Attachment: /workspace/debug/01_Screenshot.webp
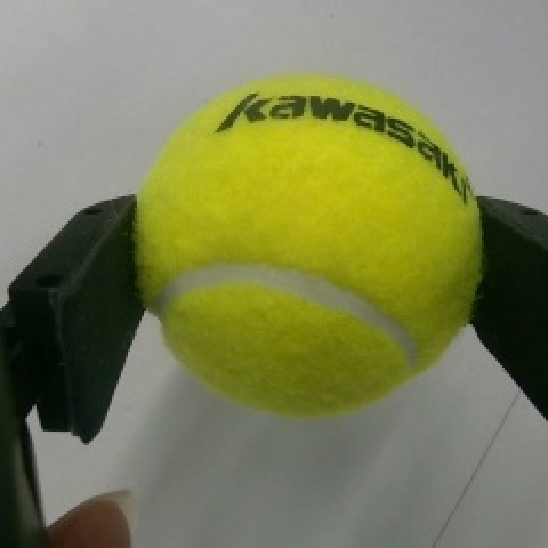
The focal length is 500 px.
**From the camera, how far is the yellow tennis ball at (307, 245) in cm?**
8.1

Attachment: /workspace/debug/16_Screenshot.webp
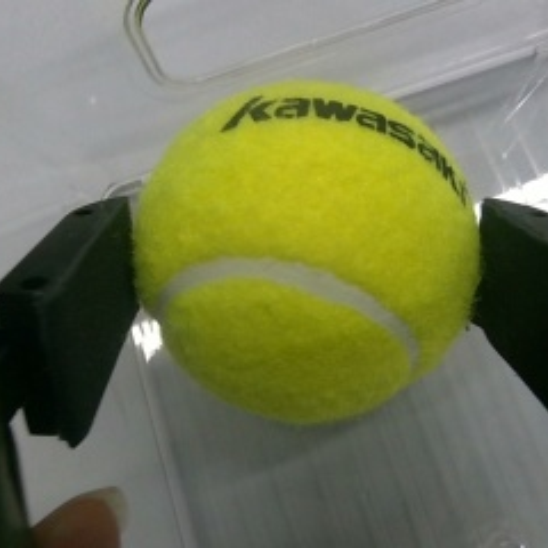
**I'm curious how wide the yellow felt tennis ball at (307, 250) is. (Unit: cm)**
6.5

